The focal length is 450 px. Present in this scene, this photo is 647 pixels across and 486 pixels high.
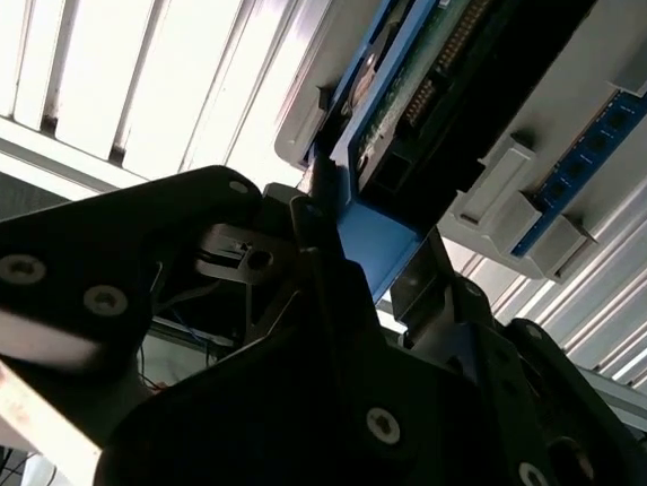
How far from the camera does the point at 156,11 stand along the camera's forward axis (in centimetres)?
22.6

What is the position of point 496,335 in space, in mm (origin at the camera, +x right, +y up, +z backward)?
(37, -20, -94)

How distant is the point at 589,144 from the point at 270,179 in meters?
0.18

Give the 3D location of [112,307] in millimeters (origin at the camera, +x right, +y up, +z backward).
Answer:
(-31, -10, -66)

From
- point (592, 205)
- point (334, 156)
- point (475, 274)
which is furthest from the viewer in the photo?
point (475, 274)

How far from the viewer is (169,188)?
9.6 centimetres

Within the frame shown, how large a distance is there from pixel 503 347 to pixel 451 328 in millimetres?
13

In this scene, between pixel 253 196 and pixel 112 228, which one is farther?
pixel 253 196

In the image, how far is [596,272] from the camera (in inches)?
12.21

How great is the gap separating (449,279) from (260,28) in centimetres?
17.7

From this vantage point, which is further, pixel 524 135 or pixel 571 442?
pixel 524 135

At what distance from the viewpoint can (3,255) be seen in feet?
0.22

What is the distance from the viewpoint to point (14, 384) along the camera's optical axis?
6.3 centimetres

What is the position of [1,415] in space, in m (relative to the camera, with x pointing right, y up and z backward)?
(-0.048, -0.026, -0.067)

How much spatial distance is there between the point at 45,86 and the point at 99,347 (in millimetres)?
242

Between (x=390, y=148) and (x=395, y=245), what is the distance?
1.03 inches

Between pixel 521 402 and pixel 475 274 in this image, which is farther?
pixel 475 274

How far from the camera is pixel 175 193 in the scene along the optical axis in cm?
9.5

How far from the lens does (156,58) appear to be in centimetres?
23.8

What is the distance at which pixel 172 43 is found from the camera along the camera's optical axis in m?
0.23

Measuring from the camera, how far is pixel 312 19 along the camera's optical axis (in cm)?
22.8

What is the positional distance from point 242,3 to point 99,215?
18.4cm

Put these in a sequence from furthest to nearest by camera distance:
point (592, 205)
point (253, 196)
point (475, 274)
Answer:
point (475, 274), point (592, 205), point (253, 196)
